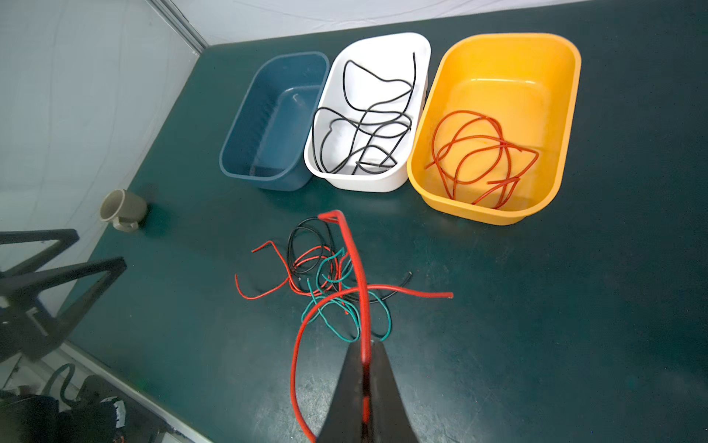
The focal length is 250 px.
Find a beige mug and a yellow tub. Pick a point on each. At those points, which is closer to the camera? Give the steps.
Beige mug: at (124, 208), depth: about 48.8 cm
Yellow tub: at (510, 77), depth: about 37.4 cm
Depths: 37.4 < 48.8
Answer: yellow tub
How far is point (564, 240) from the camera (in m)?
0.291
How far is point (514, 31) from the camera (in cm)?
41.6
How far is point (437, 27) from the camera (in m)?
0.475
